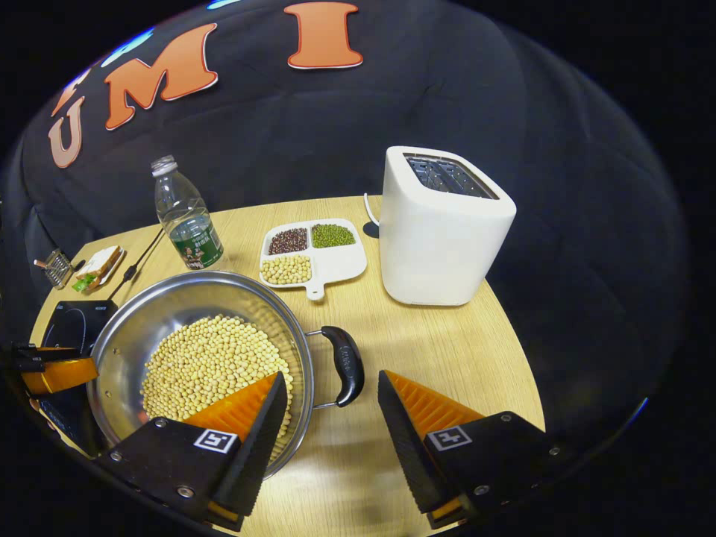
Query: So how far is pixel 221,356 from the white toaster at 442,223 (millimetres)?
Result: around 276 mm
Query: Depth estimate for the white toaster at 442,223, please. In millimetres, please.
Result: around 209 mm
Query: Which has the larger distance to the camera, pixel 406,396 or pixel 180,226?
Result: pixel 180,226
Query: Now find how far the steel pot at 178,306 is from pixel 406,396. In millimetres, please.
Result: around 278 mm
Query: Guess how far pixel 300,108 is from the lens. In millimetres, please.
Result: around 406 mm
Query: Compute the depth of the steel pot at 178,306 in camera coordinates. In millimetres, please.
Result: around 231 mm
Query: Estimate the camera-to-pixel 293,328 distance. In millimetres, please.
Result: around 184 mm
